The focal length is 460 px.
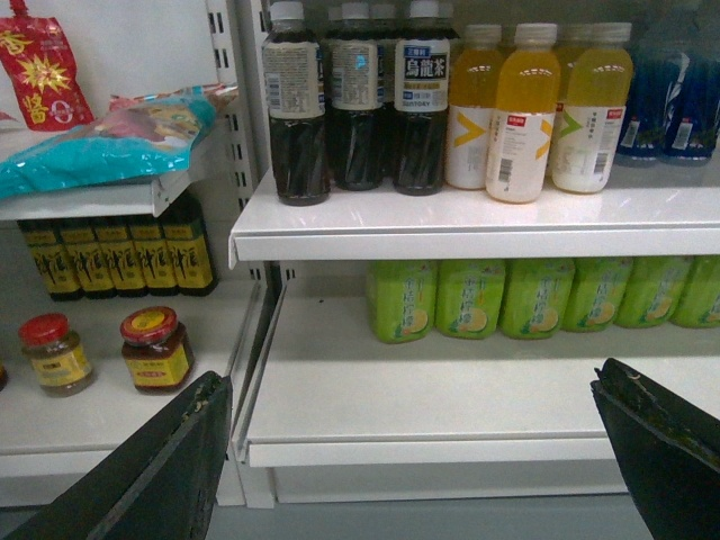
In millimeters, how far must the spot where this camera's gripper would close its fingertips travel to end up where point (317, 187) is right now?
453

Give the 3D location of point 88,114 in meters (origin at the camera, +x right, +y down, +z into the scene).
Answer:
(-0.427, -0.252, 0.690)

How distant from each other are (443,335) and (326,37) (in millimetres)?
457

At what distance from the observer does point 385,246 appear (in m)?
0.482

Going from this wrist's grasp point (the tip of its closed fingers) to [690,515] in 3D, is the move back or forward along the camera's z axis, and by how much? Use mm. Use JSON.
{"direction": "back", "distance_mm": 24}

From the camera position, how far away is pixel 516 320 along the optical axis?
2.290 feet

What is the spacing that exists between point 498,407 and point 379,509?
0.248 metres

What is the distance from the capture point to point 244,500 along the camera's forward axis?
0.681 m

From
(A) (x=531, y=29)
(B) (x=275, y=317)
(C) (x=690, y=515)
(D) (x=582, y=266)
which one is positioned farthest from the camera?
(B) (x=275, y=317)

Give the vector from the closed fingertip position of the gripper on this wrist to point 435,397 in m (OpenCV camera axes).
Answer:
(0.084, 0.141, 0.525)

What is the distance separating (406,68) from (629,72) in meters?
0.247

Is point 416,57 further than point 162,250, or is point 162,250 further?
point 162,250

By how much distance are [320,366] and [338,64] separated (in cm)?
41.3

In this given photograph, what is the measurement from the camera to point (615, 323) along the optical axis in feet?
2.429

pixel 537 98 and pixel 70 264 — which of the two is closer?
pixel 537 98

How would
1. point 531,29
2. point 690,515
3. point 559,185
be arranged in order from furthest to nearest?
1. point 559,185
2. point 531,29
3. point 690,515

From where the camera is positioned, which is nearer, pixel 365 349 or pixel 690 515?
pixel 690 515

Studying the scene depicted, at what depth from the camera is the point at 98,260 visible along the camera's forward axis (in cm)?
79.3

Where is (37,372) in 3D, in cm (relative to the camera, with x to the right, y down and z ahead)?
(-44.5, 12.7, 60.8)

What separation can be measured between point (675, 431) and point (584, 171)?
524 millimetres

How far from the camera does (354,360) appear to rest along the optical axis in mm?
690

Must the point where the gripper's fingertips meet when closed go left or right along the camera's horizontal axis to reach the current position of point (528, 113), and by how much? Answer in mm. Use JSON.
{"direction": "right", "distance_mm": 160}

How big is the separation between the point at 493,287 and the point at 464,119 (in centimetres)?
25.4

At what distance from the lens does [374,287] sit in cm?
68.4

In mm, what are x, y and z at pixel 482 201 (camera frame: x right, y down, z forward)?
(135, -92, 539)

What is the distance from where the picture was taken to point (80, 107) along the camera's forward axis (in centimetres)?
67.7

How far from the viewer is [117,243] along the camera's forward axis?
2.565 feet
